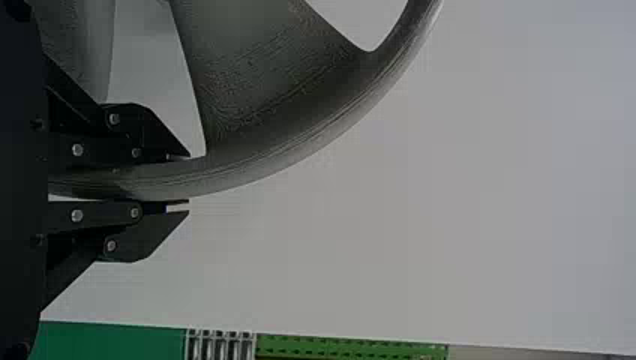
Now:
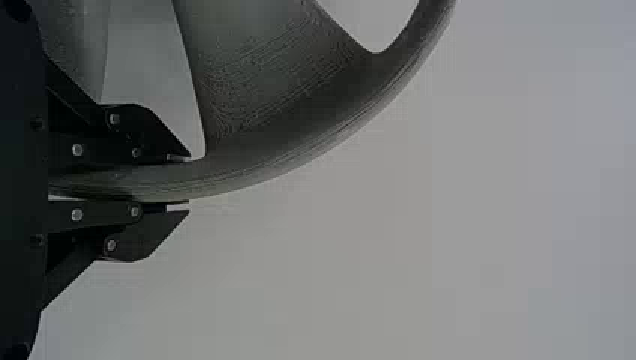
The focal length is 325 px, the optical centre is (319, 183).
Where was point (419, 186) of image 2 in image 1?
[385, 180]
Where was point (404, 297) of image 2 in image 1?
[370, 272]
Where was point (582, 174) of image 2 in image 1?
[528, 172]
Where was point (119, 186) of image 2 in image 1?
on the gripper
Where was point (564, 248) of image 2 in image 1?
[510, 235]
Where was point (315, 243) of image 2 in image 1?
[296, 226]
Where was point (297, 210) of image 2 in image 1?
[282, 198]
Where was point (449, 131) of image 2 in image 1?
[413, 133]
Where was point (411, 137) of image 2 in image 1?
[380, 138]
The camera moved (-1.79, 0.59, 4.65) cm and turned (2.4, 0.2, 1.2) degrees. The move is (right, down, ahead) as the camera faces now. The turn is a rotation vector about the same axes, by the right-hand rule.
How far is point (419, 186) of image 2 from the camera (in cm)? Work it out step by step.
Match in image 1: (385, 180)
Lens distortion: small
Without the rotation = (385, 180) rotated by (-2.4, -0.2, -1.2) degrees = (384, 192)
Disparity in x = 384 - 419 = -35 px
Pixels from centre = 384 - 319 = 65 px
Depth = (focal length * move right - pixels from centre * move ahead) / disparity = (325 * (-1.79) - 65 * 4.65) / (-35) = (-581.75 - 302.25) / (-35) = -884 / (-35) = 25.3 cm
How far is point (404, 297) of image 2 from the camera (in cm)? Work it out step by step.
Match in image 1: (370, 272)
Lens distortion: small
Without the rotation = (370, 272) rotated by (-2.4, -0.2, -1.2) degrees = (371, 286)
Disparity in x = 371 - 404 = -33 px
Pixels from centre = 371 - 319 = 52 px
Depth = (focal length * move right - pixels from centre * move ahead) / disparity = (325 * (-1.79) - 52 * 4.65) / (-33) = (-581.75 - 241.8) / (-33) = -823.55 / (-33) = 25.0 cm
